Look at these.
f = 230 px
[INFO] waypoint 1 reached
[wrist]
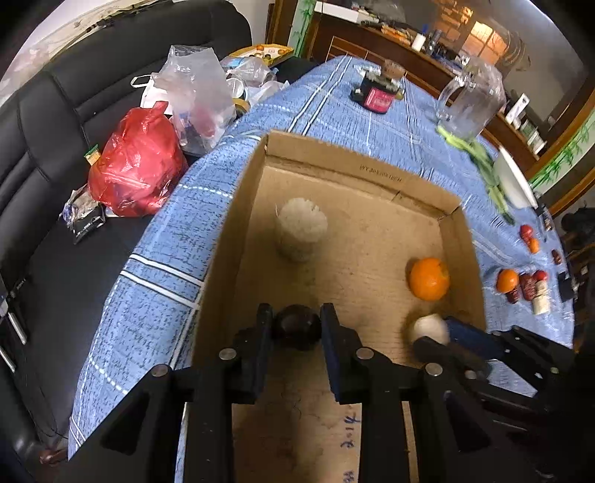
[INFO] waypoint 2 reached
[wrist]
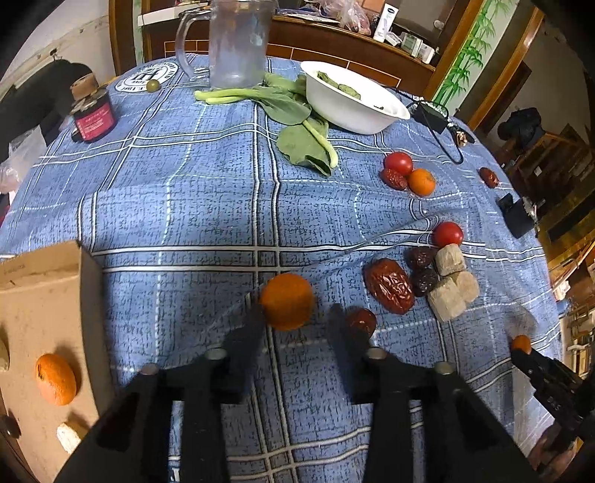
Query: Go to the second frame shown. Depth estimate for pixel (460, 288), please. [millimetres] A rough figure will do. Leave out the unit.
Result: 159
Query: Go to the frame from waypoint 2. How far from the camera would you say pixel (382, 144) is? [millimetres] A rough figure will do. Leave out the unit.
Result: 259
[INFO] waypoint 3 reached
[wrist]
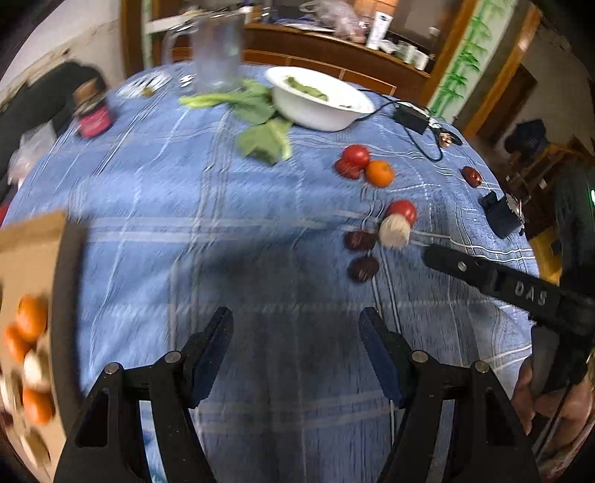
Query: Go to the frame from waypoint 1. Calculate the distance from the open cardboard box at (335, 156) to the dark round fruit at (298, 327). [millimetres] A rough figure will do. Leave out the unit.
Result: 131
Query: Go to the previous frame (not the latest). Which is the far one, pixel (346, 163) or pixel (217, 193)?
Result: pixel (346, 163)
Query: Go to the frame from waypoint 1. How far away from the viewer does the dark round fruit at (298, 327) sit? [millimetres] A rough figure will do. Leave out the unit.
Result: 112
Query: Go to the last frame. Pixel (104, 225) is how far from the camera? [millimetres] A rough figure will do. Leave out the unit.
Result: 154
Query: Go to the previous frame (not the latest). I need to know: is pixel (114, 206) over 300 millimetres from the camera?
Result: no
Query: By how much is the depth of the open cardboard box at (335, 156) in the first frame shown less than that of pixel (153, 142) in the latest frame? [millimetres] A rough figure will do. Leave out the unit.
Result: 45
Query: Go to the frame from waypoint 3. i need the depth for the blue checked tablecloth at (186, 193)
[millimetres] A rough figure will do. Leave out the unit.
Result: 185
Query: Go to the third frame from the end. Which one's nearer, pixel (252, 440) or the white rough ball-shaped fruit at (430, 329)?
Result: pixel (252, 440)
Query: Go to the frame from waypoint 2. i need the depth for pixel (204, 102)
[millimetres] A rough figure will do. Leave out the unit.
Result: 235
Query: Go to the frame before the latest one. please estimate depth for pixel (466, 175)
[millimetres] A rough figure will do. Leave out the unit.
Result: 292
